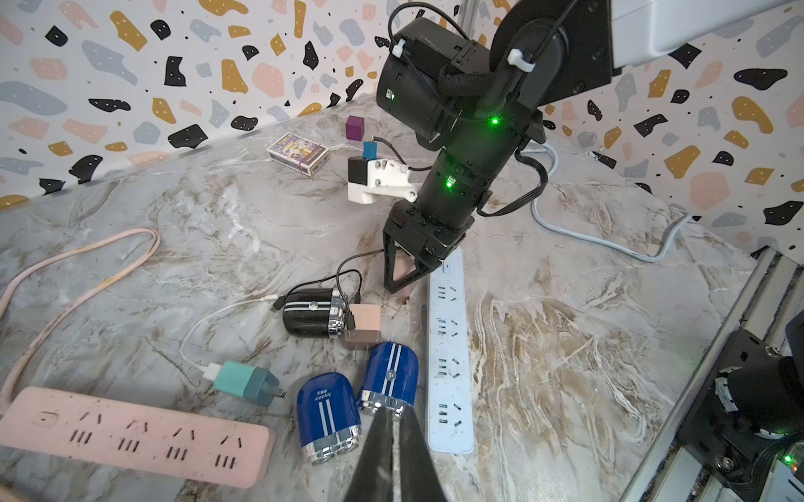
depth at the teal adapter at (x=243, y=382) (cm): 26.3
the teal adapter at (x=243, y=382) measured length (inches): 3.1
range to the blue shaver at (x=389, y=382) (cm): 28.1
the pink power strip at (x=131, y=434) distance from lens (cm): 24.1
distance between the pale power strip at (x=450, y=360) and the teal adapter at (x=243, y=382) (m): 0.204
